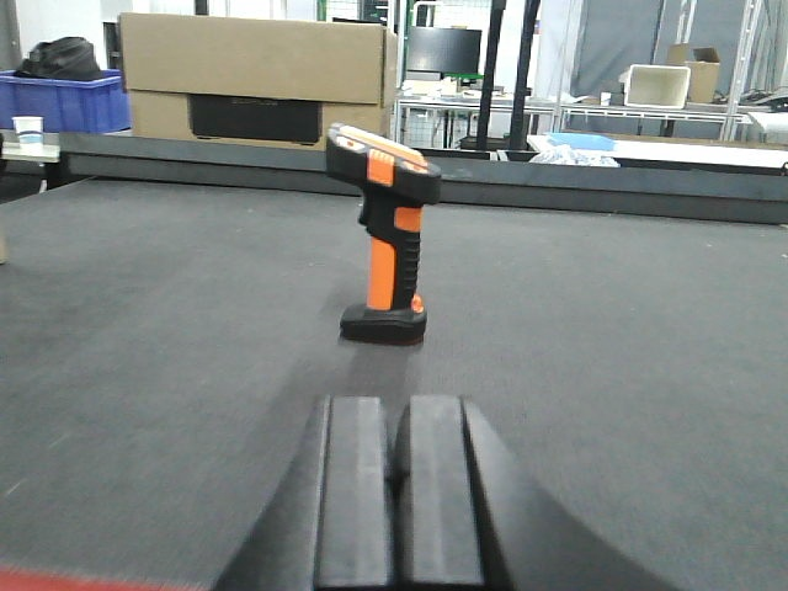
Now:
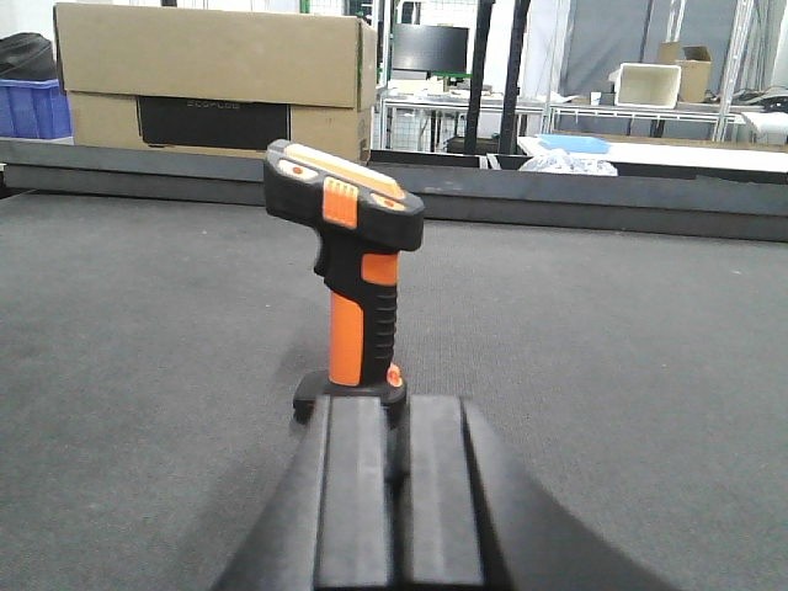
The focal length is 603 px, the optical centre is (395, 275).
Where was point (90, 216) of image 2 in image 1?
[150, 197]
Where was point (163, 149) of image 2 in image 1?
[210, 141]
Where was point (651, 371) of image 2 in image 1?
[622, 312]
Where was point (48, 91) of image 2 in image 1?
[93, 91]
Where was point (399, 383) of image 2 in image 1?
[420, 310]
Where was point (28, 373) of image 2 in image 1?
[134, 305]
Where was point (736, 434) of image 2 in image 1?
[682, 352]
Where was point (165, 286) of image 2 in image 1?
[225, 249]
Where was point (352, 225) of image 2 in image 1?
[389, 184]
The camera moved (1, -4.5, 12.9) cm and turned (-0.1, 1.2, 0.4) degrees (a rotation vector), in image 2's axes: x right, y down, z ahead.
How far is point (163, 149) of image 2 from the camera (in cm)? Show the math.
In image 1: (210, 141)
Lens distortion: small
Without the rotation = (210, 141) rotated by (0.1, -1.2, -0.4) degrees = (195, 140)
Shift in x = 195 − 163 = 32 px
Pixels from centre = 195 − 395 = -200 px
Depth = (focal length × move right − pixels from centre × move ahead) / shift = (603 × 1 − (-200) × 12.9) / 32 = (603 − (-2580)) / 32 = 3183 / 32 = 99.5 cm
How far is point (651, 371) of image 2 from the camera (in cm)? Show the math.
In image 1: (622, 312)
Lens distortion: small
Without the rotation = (622, 312) rotated by (0.1, -1.2, -0.4) degrees = (608, 309)
Shift in y = 309 − 371 = -62 px
Pixels from centre = 309 − 275 = 34 px
Depth = (focal length × move down − pixels from centre × move ahead) / shift = (603 × (-4.5) − 34 × 12.9) / (-62) = (-2713.5 − 438.6) / (-62) = -3152.1 / (-62) = 50.8 cm
